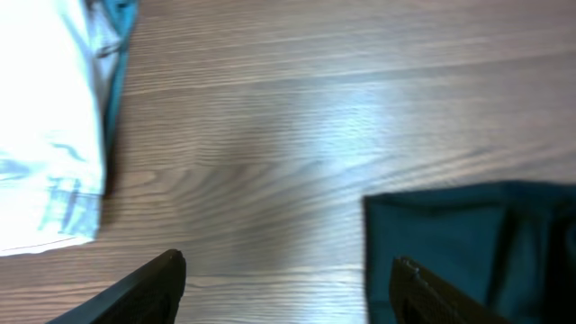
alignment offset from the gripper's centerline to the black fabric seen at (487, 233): right by 22 cm, then down by 14 cm
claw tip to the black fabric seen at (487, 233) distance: 32 cm
